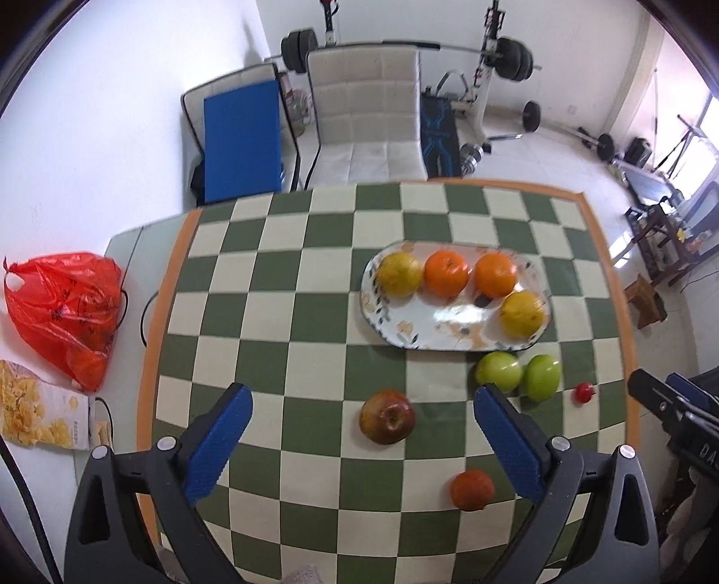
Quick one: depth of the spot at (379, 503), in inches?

Estimated at 11.0 in.

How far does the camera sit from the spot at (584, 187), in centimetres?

I'd say 138.5 cm.

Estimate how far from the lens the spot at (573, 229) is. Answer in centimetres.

Maybe 40.8 cm.

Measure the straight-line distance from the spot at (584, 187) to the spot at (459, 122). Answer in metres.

Around 1.072 m.

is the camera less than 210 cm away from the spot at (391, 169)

Yep.

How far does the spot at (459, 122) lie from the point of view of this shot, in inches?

Roughly 66.1 in.

